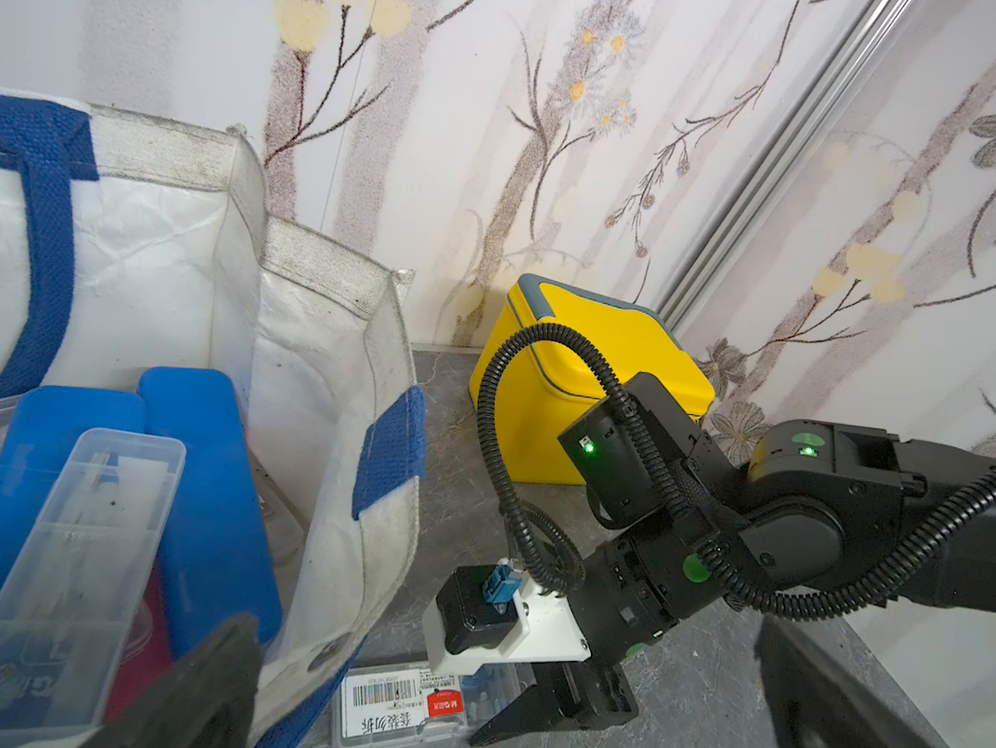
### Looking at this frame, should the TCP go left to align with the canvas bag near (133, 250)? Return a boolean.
True

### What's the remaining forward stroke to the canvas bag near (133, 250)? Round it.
Around 19 cm forward.

